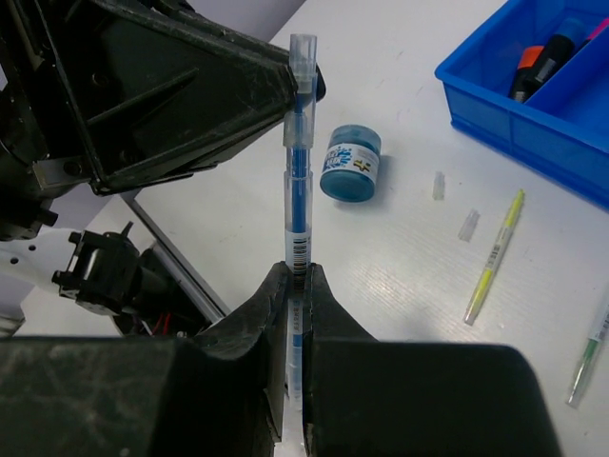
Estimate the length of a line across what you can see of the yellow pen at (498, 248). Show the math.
Real size ≈ 14.3 cm
Endpoints: (467, 324), (523, 191)
Size in the image = sqrt((523 - 467)^2 + (324 - 191)^2) = 144 px
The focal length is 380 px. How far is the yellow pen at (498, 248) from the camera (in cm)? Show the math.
Depth = focal length * real size / size in the image = 380 * 14.3 / 144 = 37.7 cm
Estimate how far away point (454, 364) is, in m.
0.032
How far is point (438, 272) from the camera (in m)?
0.373
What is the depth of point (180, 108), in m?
0.129
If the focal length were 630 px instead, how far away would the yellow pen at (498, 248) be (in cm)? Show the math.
Depth = focal length * real size / size in the image = 630 * 14.3 / 144 = 62.6 cm
